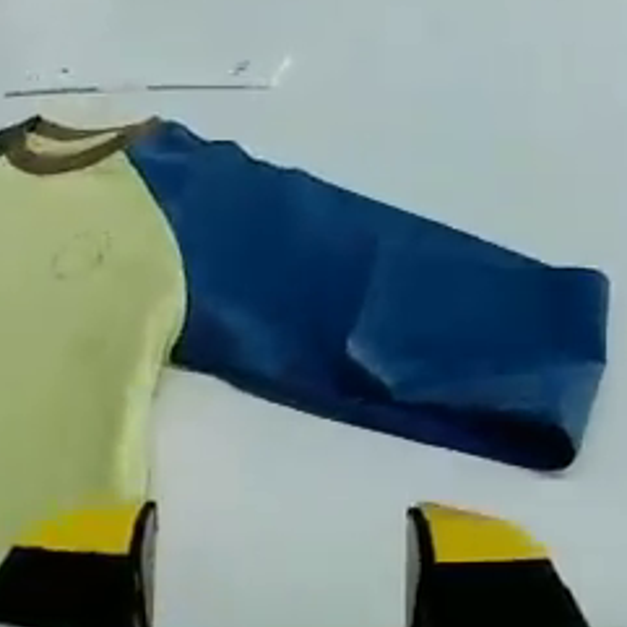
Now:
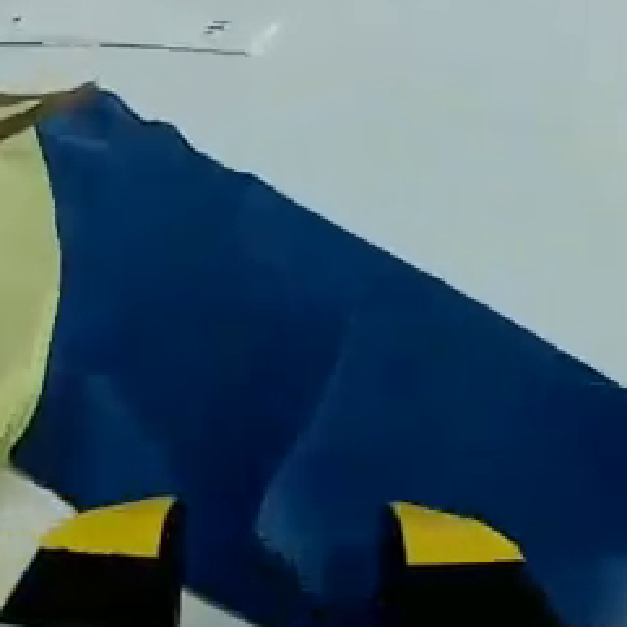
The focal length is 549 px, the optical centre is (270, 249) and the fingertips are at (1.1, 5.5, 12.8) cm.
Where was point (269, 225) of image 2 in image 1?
[320, 200]
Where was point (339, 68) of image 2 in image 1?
[345, 91]
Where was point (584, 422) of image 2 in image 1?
[539, 295]
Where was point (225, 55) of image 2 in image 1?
[256, 90]
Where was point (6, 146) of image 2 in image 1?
[99, 167]
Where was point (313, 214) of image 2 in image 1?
[349, 192]
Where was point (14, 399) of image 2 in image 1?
[166, 318]
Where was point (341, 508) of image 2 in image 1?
[404, 367]
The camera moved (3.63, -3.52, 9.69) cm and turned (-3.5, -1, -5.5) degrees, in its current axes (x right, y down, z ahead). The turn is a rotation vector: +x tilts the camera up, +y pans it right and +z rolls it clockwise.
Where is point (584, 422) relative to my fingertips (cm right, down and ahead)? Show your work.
Match in image 1: (539, 295)
Lens distortion: too large to triangulate
Depth ≈ 14.4 cm
Right of the camera ≈ 9.7 cm
Down from the camera ≈ 5.4 cm
From the fingertips = (right, down, depth) − fingertips = (9.7, 5.4, 14.4) − (1.1, 5.5, 12.8) = (8.6, -0.1, 1.6) cm
Would closing now pinch that exact spot? no
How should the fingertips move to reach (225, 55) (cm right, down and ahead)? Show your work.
Match in image 1: (256, 90)
Lens distortion: small
With the camera's turn undone = (256, 90) rotated by (3.5, 1, 5.5) degrees = (283, 53)
Disparity in x = 283 − 225 = 58 px
Pixels from centre = 283 − 270 = 13 px
Depth = (focal length × move right − pixels from centre × move ahead) / disparity = (549 × 3.63 − 13 × 9.69) / 58 = (1992.87 − 125.97) / 58 = 1866.9 / 58 = 32.2 cm
Right of the camera ≈ -2.8 cm
Down from the camera ≈ -11.9 cm
From the fingertips = (right, down, depth) − fingertips = (-2.8, -11.9, 32.2) − (1.1, 5.5, 12.8) = (-3.9, -17.4, 19.4) cm
Would closing now pinch that exact spot? no
